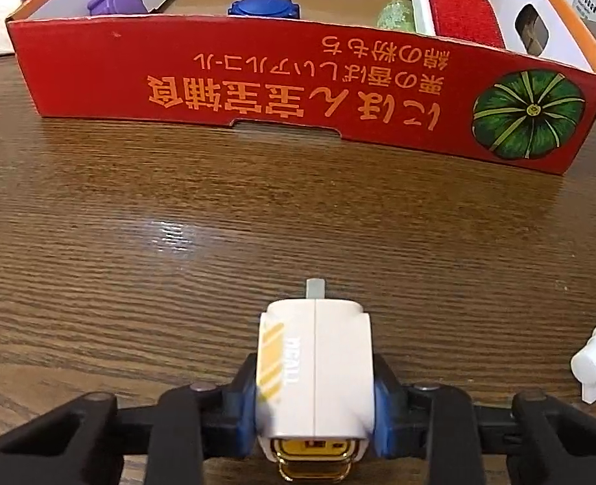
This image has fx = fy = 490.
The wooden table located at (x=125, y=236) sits 8 inches from the camera.
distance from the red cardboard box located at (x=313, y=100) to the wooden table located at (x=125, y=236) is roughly 4 inches
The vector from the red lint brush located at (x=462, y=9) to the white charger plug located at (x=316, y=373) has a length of 10 inches.
